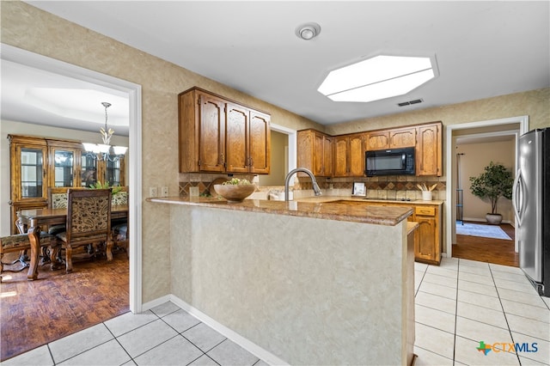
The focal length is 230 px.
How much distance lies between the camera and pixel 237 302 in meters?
1.80

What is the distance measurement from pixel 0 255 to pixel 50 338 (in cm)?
189

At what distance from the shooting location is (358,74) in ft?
8.99

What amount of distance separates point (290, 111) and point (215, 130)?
198 centimetres

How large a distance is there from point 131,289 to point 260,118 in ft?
7.76

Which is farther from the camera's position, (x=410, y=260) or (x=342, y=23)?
(x=342, y=23)

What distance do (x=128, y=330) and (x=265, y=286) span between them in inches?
51.2

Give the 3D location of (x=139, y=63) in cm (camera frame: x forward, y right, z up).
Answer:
(222, -128, 113)

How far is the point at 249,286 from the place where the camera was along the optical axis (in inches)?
67.3

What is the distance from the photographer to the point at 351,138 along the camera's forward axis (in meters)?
4.55

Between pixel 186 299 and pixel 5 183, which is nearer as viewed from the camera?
pixel 186 299

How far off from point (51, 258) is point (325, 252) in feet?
13.6

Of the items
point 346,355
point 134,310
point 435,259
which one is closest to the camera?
point 346,355

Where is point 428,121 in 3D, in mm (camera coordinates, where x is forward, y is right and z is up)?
(3977, 2598, 1041)

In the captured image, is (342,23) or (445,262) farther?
(445,262)

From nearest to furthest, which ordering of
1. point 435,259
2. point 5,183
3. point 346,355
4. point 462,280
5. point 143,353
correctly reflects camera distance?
point 346,355 < point 143,353 < point 462,280 < point 435,259 < point 5,183

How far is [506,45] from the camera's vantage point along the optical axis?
214cm

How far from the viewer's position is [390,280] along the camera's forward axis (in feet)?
3.71

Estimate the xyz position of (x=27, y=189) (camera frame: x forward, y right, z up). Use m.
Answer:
(4.55, -4.79, -0.12)

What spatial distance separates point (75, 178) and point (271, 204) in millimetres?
5581

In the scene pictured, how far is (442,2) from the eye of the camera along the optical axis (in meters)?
1.62

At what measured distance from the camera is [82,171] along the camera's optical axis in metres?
5.26

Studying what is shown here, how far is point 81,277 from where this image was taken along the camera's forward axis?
118 inches
